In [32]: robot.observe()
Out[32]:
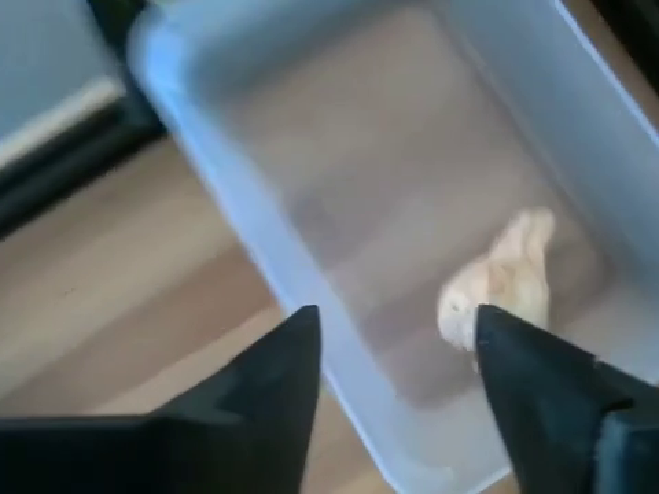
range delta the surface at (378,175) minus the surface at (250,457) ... 15.1 cm
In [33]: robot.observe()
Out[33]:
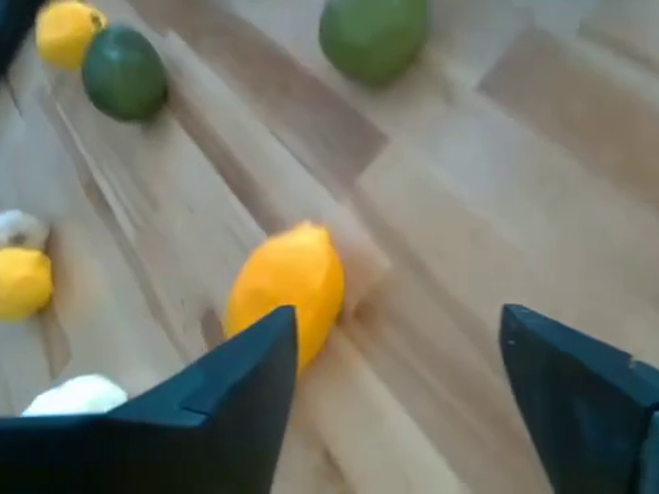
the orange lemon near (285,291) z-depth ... 19.4 cm
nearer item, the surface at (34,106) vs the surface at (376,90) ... the surface at (376,90)
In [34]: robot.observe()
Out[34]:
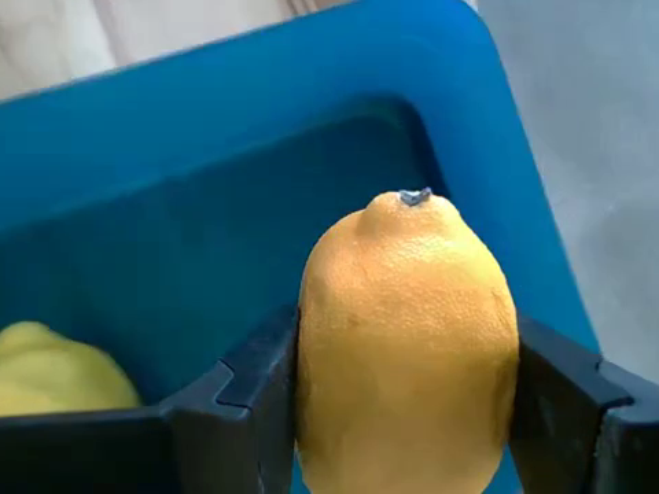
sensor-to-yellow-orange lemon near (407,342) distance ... 7.4 cm
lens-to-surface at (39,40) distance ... 16.6 cm
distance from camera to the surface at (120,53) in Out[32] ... 19.6 cm
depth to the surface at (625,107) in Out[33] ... 17.2 cm
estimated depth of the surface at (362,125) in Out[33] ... 24.2 cm
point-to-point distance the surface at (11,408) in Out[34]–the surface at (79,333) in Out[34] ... 4.2 cm
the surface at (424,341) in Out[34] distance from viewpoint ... 7.4 cm
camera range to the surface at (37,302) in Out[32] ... 23.0 cm
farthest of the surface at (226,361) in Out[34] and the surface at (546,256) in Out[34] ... the surface at (546,256) in Out[34]
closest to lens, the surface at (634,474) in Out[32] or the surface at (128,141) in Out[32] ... the surface at (634,474) in Out[32]
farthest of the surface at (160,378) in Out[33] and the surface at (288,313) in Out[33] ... the surface at (160,378) in Out[33]
